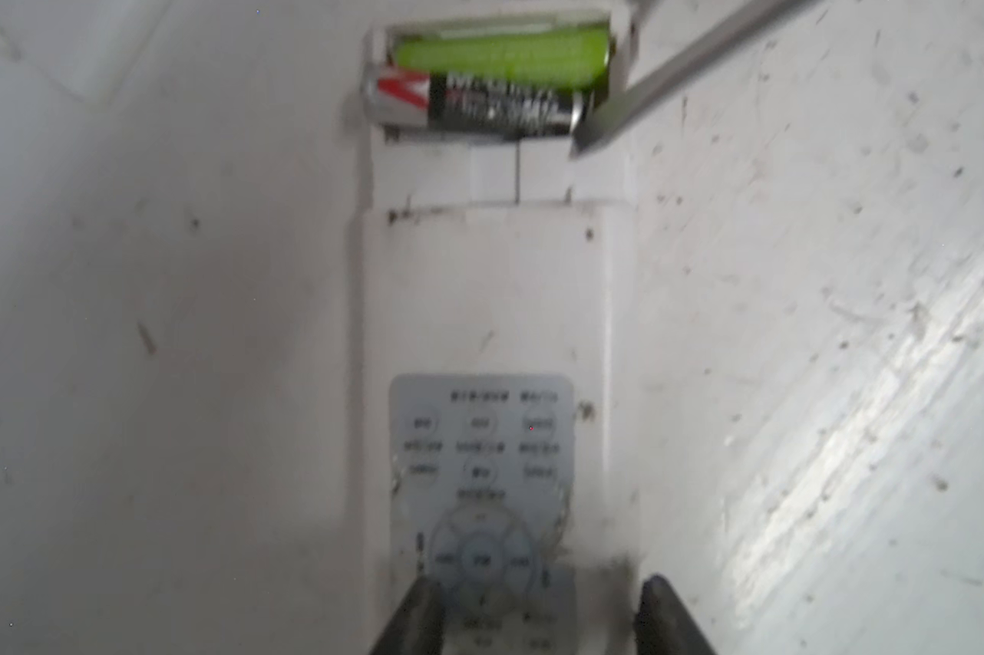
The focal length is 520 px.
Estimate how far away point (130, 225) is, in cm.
12.3
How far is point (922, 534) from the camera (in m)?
0.101
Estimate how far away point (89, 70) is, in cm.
11.9
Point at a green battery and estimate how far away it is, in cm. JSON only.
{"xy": [562, 57], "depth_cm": 9.5}
